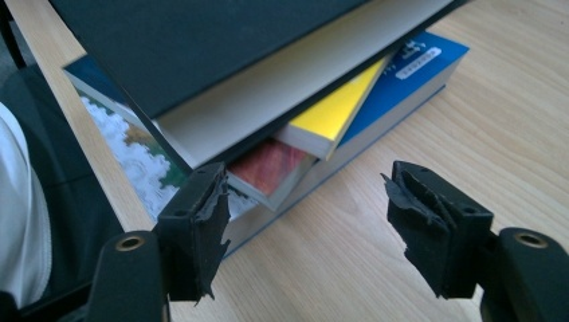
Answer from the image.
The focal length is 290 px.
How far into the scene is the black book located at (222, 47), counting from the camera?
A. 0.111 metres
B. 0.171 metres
A
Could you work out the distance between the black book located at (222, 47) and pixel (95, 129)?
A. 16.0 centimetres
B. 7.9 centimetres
A
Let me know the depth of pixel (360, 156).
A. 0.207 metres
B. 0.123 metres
A
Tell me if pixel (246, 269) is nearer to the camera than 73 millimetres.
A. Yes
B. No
B
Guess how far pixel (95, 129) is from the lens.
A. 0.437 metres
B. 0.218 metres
B
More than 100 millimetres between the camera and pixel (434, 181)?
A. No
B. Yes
A
